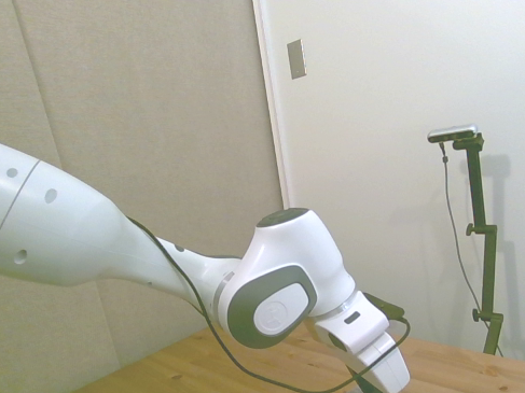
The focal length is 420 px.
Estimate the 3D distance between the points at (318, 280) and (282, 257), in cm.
5.4
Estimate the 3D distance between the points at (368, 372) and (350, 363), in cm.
5.3
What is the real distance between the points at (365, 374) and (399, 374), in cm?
5.6
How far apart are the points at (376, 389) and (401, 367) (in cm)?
8.6
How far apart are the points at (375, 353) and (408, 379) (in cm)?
5.8
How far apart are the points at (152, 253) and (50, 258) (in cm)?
15.2
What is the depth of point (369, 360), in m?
0.507
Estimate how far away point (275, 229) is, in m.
0.491
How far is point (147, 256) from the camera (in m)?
0.508
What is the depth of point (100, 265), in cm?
41.1
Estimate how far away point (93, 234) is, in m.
0.383
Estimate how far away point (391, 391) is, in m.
0.518
